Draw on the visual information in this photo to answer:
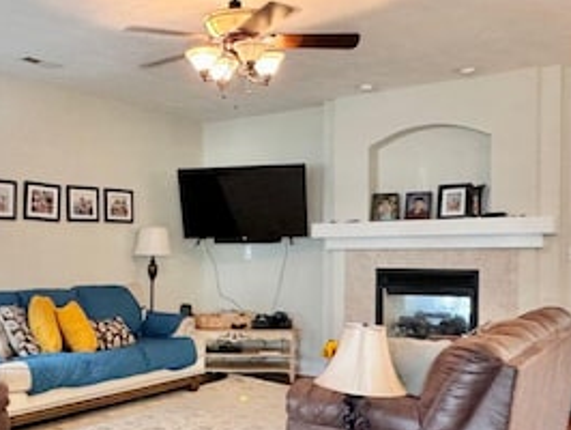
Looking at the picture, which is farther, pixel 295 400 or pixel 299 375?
pixel 299 375

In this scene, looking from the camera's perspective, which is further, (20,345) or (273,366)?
(273,366)

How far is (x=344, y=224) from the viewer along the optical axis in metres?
6.76

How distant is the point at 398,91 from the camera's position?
667cm

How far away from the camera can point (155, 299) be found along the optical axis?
23.5ft

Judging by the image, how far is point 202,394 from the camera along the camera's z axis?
19.1ft

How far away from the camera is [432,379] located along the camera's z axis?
282 cm

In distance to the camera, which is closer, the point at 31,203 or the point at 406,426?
the point at 406,426

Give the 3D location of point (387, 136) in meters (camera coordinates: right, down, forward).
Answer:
(0.88, -0.70, 6.75)

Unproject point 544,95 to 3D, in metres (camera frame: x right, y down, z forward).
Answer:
(1.99, -0.91, 6.07)

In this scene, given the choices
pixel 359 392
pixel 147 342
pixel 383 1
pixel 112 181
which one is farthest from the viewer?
pixel 112 181

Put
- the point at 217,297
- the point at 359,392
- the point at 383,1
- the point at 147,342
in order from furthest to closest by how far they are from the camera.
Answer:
the point at 217,297, the point at 147,342, the point at 383,1, the point at 359,392

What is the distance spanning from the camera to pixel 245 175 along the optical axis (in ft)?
23.9

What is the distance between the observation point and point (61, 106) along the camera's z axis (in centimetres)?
605

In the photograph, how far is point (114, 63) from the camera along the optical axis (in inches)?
211

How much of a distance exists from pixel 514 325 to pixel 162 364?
308cm

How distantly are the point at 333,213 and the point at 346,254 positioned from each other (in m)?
0.42

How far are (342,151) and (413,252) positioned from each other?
1175mm

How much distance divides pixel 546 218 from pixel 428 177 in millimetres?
1193

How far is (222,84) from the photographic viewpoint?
3.86 meters

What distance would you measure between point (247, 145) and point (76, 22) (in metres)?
3.56

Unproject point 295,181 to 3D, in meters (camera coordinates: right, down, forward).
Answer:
(0.06, -0.31, 7.15)

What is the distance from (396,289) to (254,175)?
182 centimetres
